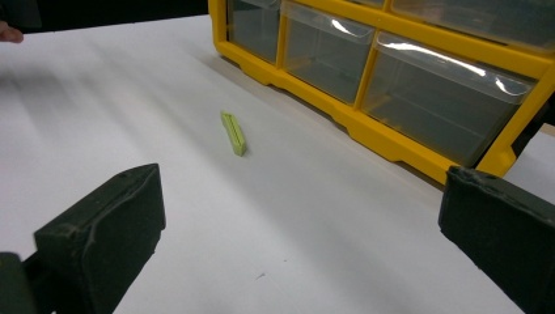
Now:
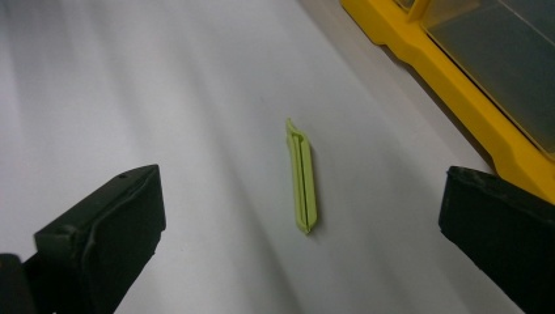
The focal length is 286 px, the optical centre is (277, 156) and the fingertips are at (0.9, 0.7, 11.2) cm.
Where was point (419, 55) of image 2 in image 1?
[287, 81]
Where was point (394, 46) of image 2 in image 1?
[274, 80]
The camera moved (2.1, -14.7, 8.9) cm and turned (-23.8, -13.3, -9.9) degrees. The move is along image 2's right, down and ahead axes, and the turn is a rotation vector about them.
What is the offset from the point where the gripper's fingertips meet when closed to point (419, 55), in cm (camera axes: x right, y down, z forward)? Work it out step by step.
Same point in image 1: (287, 81)
Lens distortion: small
Corrected for the turn = (287, 81) rotated by (23.8, 13.3, 9.9) degrees = (396, -69)
Shift in y = -69 - 55 = -124 px
Pixels from centre = -69 - 156 = -225 px
Depth = (focal length · move down - pixels from centre · move ahead) / shift = (286 · (-14.7) - (-225) · 8.9) / (-124) = (-4204.2 - (-2002.5)) / (-124) = -2201.7 / (-124) = 17.8 cm
Right of the camera = (x - centre x) · depth / focal length = (419 - 277) · 17.8 / 286 = 8.8 cm
Down from the camera = (y - centre y) · depth / focal length = (55 - 156) · 17.8 / 286 = -6.3 cm
Offset = (right, down, depth) - fingertips = (8.8, -6.3, 17.8) - (0.9, 0.7, 11.2) = (7.9, -7.0, 6.6) cm
Between the fingers? no
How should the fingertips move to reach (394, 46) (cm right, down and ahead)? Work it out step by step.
Same point in image 1: (274, 80)
Lens distortion: small
Corrected for the turn = (274, 80) rotated by (23.8, 13.3, 9.9) degrees = (379, -71)
Shift in y = -71 - 46 = -117 px
Pixels from centre = -71 - 156 = -227 px
Depth = (focal length · move down - pixels from centre · move ahead) / shift = (286 · (-14.7) - (-227) · 8.9) / (-117) = (-4204.2 - (-2020.3)) / (-117) = -2183.9 / (-117) = 18.7 cm
Right of the camera = (x - centre x) · depth / focal length = (394 - 277) · 18.7 / 286 = 7.7 cm
Down from the camera = (y - centre y) · depth / focal length = (46 - 156) · 18.7 / 286 = -7.2 cm
Offset = (right, down, depth) - fingertips = (7.7, -7.2, 18.7) - (0.9, 0.7, 11.2) = (6.8, -7.9, 7.5) cm
Between the fingers? no
